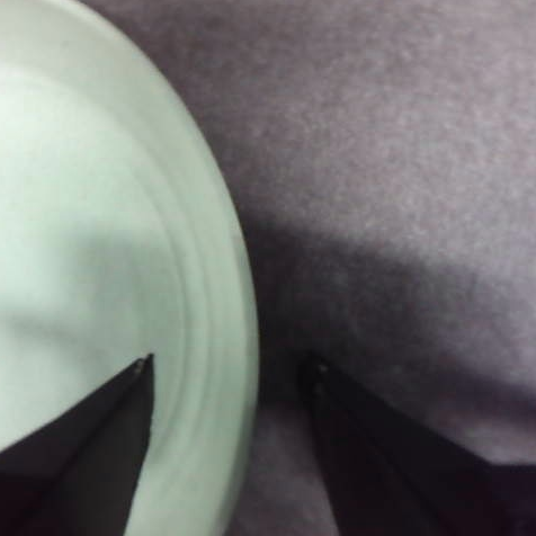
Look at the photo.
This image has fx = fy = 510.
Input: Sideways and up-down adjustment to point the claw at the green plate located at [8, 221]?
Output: left: 66 millimeters and up: 31 millimeters
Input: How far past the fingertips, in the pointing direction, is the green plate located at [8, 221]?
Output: approximately 33 millimeters
